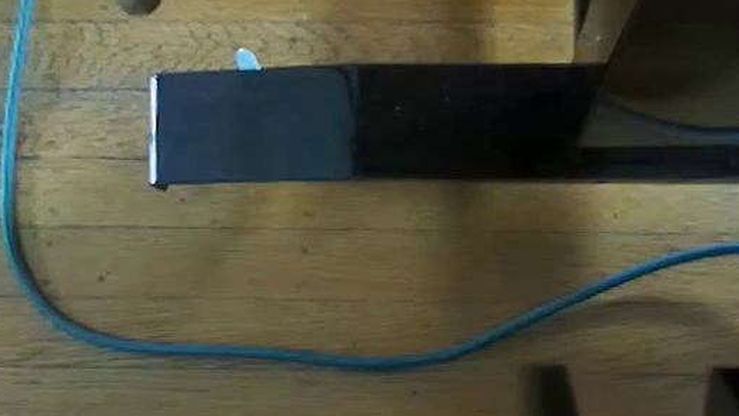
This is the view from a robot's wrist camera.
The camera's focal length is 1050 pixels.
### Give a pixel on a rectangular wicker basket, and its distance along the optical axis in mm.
not in the image

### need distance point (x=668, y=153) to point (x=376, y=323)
around 248 millimetres

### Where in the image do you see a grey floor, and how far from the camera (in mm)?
grey floor not found

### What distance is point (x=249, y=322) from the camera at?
around 775 millimetres

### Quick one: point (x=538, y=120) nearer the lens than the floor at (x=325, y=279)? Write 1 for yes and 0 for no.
1

